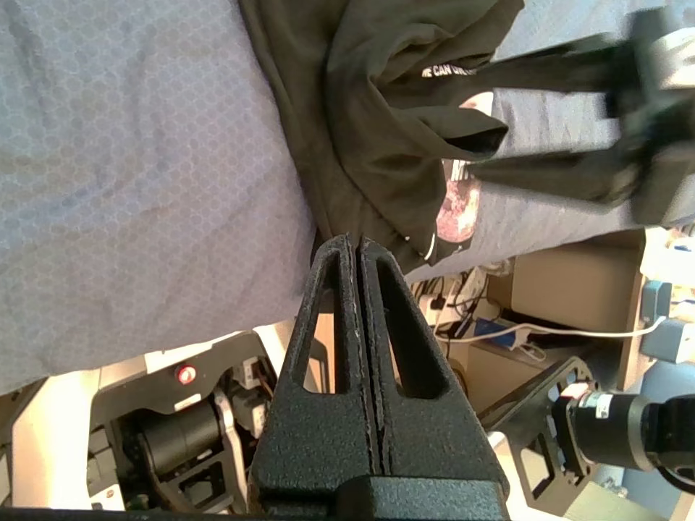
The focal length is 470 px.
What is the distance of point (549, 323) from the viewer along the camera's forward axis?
1379mm

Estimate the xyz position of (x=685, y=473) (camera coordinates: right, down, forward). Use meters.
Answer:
(0.328, 0.208, 0.480)

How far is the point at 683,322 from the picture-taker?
47.55 inches

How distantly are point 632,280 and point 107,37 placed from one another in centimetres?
126.2

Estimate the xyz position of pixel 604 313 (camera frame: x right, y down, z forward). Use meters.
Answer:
(0.655, 0.137, 1.254)

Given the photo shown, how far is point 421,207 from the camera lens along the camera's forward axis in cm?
35.7

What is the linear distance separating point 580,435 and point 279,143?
0.48m

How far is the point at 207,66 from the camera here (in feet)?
0.86

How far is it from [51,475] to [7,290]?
17.52 inches

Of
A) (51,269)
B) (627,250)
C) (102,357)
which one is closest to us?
(51,269)

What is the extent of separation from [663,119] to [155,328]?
314mm

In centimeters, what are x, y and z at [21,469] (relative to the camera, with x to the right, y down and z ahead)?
(-38.7, 24.9, 52.3)

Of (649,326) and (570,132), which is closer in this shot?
(570,132)

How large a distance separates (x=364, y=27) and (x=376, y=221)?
136 mm

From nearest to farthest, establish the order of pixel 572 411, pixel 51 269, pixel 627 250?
pixel 51 269 → pixel 572 411 → pixel 627 250

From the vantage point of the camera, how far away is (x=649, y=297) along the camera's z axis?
117.3 centimetres

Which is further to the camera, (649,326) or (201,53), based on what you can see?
(649,326)

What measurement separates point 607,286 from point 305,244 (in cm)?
110.9

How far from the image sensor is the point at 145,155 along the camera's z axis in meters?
0.25

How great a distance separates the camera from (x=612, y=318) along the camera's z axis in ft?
4.07

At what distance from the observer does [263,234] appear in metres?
0.32

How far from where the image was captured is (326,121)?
0.32 meters

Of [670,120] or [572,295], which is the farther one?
[572,295]
